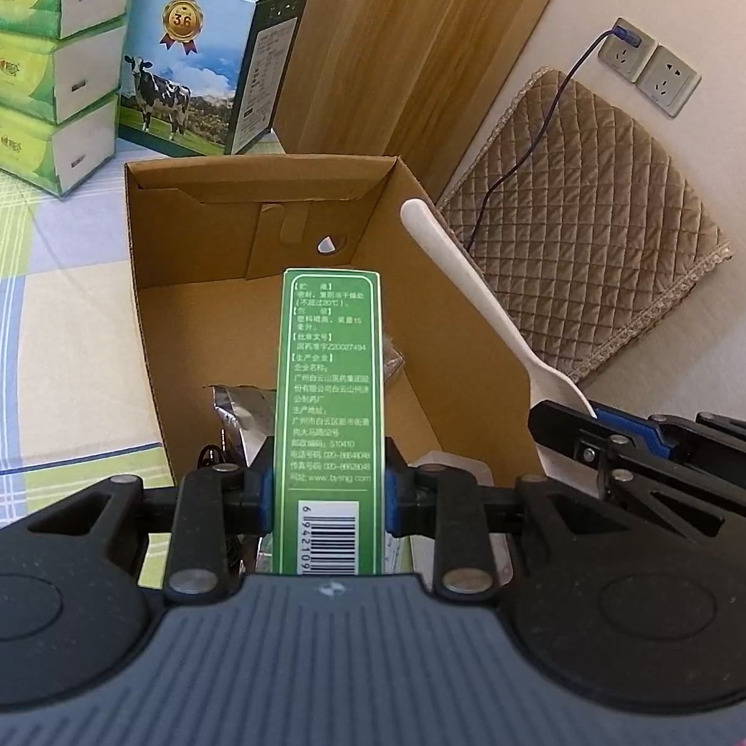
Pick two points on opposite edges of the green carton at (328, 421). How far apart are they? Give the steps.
Actual size ≈ 2.9 cm
Endpoints: (274, 421), (384, 422)
Size in pixels = sqrt((384 - 274)^2 + (422 - 421)^2) = 110 px
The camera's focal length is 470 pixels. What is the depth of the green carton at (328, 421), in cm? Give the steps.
Distance = focal length * actual size / size in pixels = 470 * 2.9 / 110 = 12.4 cm
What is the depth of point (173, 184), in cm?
29.2
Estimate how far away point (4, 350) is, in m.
0.30
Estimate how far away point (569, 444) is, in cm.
16.6
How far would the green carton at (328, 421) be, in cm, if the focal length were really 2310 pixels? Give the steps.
Distance = focal length * actual size / size in pixels = 2310 * 2.9 / 110 = 60.9 cm
